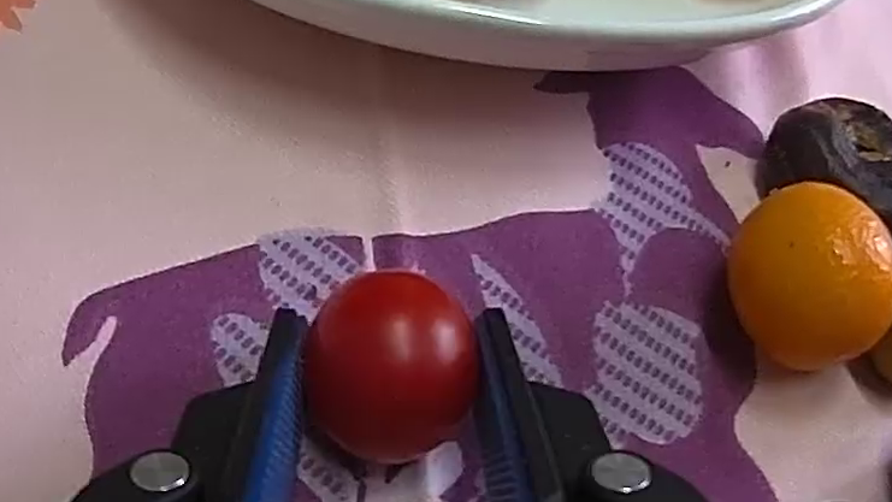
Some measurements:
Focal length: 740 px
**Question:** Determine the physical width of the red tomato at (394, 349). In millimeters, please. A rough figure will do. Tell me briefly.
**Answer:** About 27 mm.

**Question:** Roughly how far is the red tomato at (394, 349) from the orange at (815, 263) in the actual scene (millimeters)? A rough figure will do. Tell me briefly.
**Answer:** approx 77 mm

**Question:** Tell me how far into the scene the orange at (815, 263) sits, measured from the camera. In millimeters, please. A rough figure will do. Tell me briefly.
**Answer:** 116 mm.

